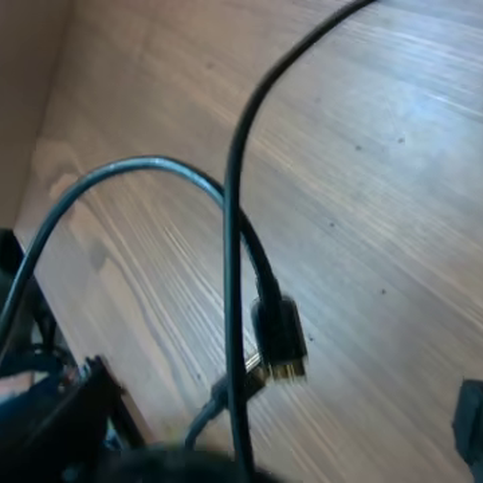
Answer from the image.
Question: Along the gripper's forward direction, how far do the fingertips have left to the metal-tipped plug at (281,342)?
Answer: 4.6 centimeters

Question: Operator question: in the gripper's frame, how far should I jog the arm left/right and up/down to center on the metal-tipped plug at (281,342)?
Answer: left: 0.2 centimeters, then down: 2.0 centimeters

